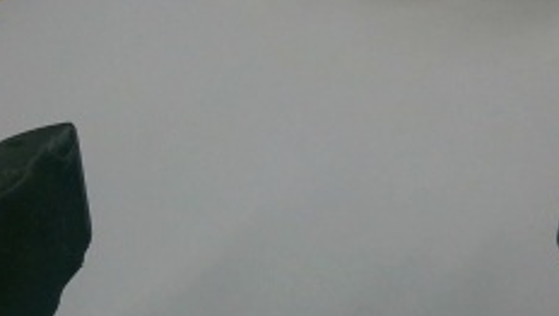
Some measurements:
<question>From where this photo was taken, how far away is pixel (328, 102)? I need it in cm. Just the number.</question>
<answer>23.3</answer>
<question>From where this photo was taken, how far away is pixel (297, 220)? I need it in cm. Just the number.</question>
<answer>18.6</answer>
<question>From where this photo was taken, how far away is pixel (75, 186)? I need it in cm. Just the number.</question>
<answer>9.1</answer>
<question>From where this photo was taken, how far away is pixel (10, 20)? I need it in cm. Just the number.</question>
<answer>34.5</answer>
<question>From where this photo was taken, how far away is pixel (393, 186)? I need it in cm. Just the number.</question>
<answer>19.1</answer>
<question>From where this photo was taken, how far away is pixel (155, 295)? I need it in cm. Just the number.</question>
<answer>17.1</answer>
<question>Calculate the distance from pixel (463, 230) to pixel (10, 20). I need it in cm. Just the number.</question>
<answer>31.5</answer>
